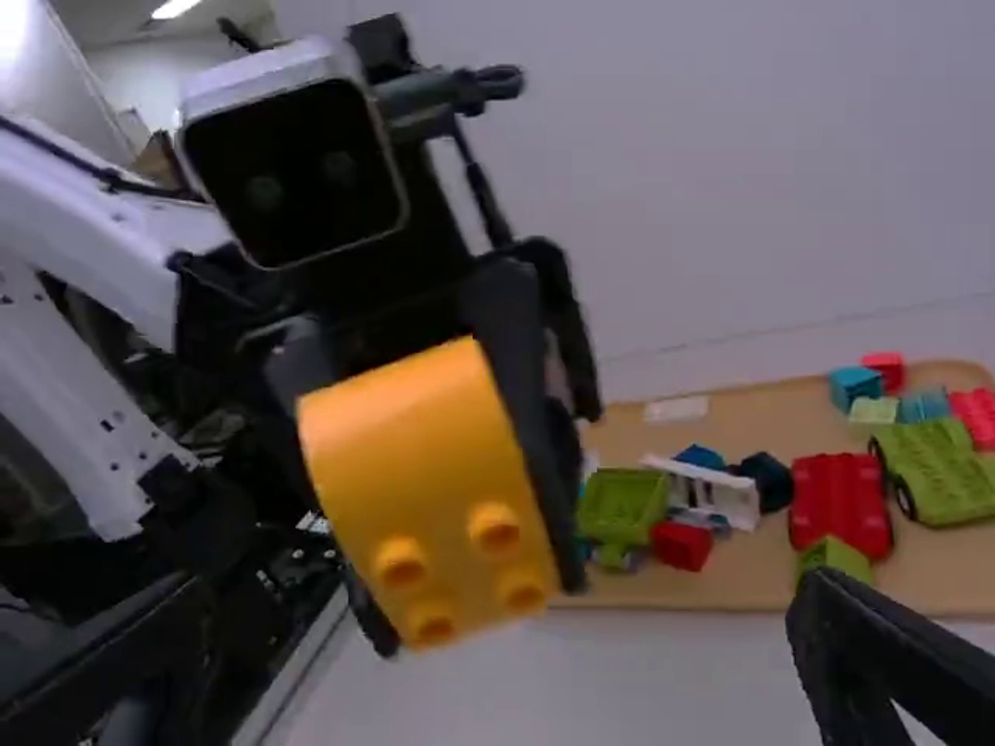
Were the green car at (941,468) swapped with the green block at (622,501), would the green car at (941,468) move toward the left side of the frame?
Options: no | yes
yes
If the arm picks up the red car at (840,501) and sets it down on the green block at (622,501), is its sideways motion in the image rightward?
Options: yes | no
no
Is the red car at (840,501) closer to the image's left edge than to its right edge?
Options: no | yes
no
